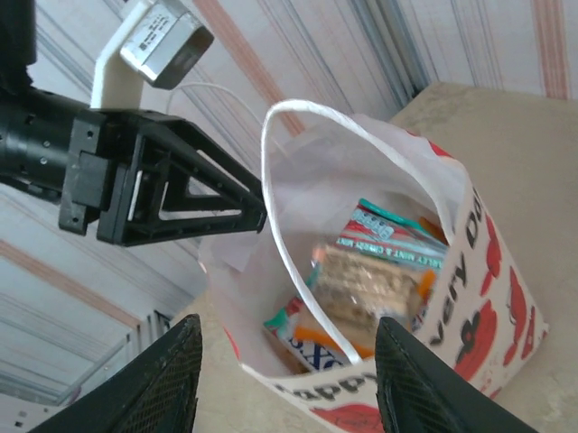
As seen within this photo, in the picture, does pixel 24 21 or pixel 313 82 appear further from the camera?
pixel 313 82

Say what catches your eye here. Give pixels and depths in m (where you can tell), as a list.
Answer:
- snacks (379, 280): 0.260 m
- bag (488, 271): 0.202 m
- white cord handle (284, 253)

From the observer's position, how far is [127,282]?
2.323 ft

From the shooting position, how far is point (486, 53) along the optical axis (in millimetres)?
557

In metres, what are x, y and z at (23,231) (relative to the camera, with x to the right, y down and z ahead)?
(-0.444, 0.029, 0.593)

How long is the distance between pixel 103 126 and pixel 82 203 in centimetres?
3.9

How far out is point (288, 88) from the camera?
668 millimetres

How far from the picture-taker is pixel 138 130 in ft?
0.581

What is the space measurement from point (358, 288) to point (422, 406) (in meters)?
0.202

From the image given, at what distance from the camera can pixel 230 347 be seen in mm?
564

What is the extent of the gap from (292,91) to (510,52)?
355mm

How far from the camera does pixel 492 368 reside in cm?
23.6

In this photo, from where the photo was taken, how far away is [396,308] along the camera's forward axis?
0.240 metres

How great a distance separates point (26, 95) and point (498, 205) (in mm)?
495

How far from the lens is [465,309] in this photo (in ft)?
0.605

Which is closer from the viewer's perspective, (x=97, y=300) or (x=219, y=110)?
(x=219, y=110)

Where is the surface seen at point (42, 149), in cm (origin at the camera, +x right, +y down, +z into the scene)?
(-13.5, -3.6, 19.6)
